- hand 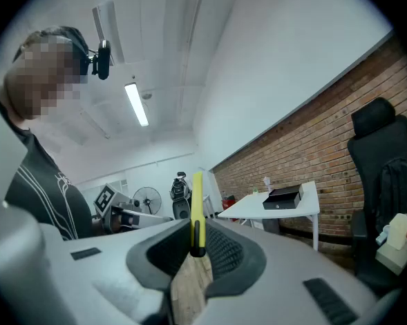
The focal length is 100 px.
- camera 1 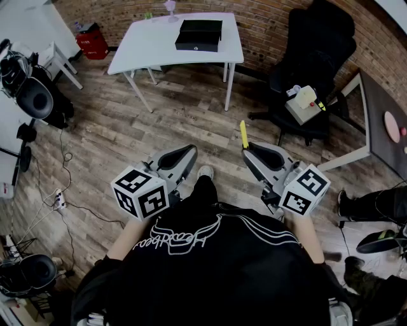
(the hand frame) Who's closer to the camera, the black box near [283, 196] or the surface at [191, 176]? The black box near [283, 196].
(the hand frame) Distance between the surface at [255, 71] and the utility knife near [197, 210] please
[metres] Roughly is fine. 1.5 meters.
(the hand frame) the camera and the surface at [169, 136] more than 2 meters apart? Yes.
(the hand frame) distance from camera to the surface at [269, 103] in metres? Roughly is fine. 0.9 meters.
